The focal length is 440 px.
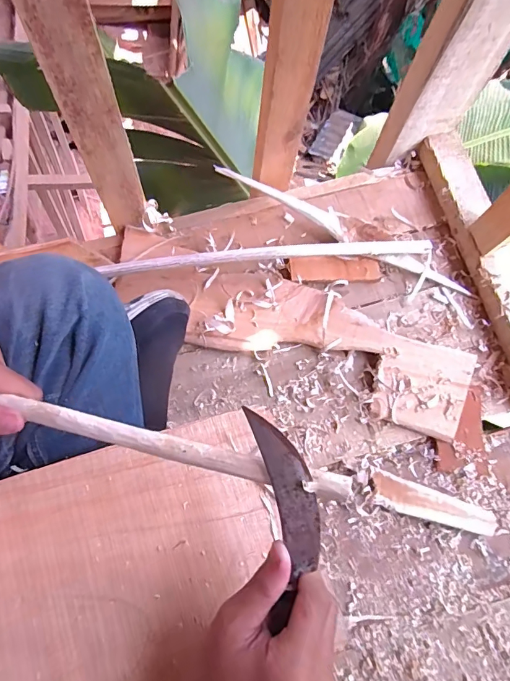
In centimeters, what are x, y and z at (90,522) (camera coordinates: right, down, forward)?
(-12.2, 13.4, 32.2)

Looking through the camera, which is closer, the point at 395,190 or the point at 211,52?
the point at 395,190

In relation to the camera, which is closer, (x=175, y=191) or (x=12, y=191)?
(x=175, y=191)

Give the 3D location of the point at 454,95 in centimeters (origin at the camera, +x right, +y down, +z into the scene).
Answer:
(25.0, -30.7, 55.5)

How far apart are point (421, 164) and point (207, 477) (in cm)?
55.0

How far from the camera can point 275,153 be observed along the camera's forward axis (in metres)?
0.543

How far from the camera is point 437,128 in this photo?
0.608 m

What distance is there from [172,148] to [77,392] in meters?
0.785

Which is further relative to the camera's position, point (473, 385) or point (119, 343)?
point (473, 385)

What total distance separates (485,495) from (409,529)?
101 mm

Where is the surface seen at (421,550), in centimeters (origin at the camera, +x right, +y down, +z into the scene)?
(18.7, 23.7, 50.4)

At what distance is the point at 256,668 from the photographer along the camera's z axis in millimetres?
236

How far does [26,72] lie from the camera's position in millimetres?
740

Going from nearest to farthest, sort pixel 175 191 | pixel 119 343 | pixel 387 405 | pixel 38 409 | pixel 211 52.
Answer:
pixel 38 409 < pixel 119 343 < pixel 387 405 < pixel 211 52 < pixel 175 191

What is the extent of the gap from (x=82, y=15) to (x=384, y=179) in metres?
0.448

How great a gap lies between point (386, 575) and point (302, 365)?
0.826ft

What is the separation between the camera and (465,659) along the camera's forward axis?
0.471 m

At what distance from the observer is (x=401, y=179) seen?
63.5cm

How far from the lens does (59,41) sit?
1.107ft

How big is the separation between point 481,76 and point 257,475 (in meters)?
0.556

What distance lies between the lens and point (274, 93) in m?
0.456

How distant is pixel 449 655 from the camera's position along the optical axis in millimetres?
471

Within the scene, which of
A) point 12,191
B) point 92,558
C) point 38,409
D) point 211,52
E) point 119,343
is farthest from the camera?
point 12,191
